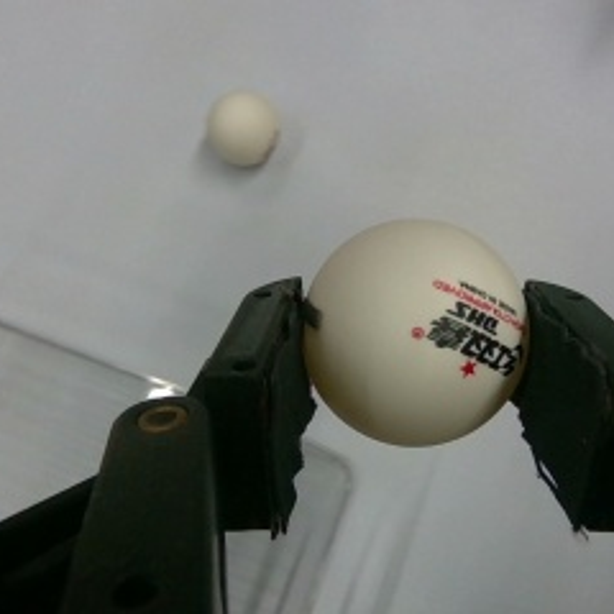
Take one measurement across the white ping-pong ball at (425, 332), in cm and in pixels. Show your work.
Actual size ≈ 3.6 cm
Edges: (305, 332), (523, 332)
Size in pixels = 523 - 305 = 218 px
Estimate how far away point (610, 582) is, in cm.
27.5
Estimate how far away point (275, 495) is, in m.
0.08
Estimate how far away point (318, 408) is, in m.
0.29
